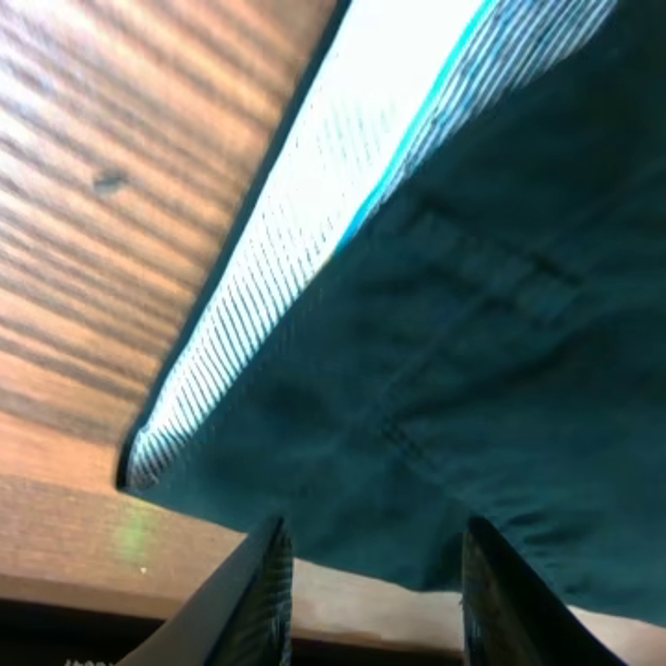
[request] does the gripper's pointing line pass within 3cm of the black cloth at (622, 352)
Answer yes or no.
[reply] no
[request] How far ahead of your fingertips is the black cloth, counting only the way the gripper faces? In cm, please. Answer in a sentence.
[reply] In the gripper's forward direction, the gap from the tips to the black cloth measures 8.5cm.
